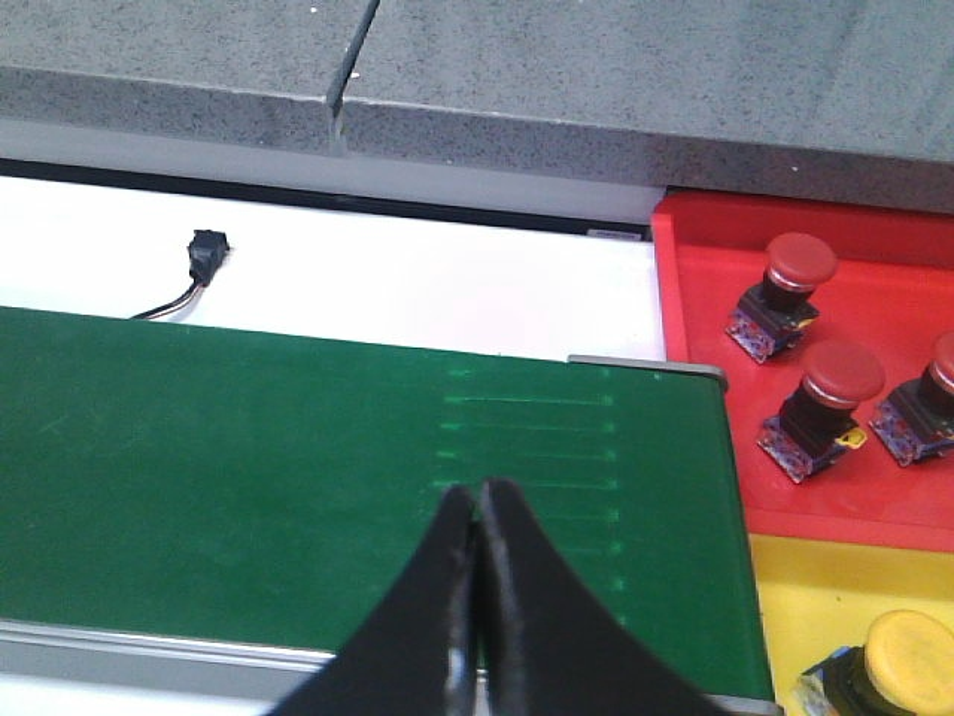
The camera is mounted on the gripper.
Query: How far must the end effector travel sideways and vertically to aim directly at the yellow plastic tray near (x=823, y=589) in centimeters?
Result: 16.7 cm right, 17.0 cm down.
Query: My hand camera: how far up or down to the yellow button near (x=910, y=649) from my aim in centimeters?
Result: 13.0 cm down.
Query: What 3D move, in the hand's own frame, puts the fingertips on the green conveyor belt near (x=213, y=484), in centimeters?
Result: 11.3 cm left, 9.5 cm down, 17.1 cm forward.
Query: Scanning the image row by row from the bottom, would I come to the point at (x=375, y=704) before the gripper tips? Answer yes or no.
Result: Yes.
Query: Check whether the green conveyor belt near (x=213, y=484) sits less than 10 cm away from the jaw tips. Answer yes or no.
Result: No.
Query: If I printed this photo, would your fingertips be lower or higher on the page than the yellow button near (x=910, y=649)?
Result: Higher.
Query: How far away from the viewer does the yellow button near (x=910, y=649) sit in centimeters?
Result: 27.1 cm.
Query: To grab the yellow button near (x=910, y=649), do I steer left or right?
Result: Right.
